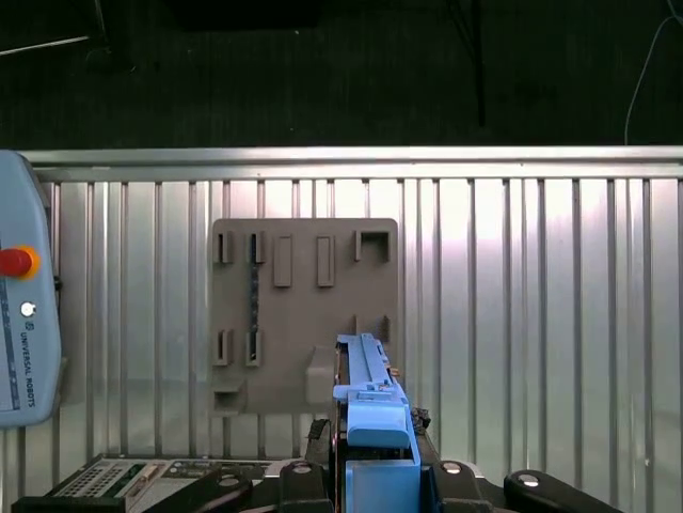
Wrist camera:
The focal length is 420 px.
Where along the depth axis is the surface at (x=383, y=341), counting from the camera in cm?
Approx. 46.7 cm.

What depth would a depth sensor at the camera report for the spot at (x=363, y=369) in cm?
Approx. 17.5 cm.

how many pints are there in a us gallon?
there are 8 pints in a us gallon.

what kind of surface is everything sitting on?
a silvery metal table with long grooves

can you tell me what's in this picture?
a gripper holds a blue plastic-looking piece over a grooved metal table, with a grey-brown fixture board in the middle and a universal robots control pendant with a red button on the left.

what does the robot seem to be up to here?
it seems to be holding a blue part, maybe to place it on the board.

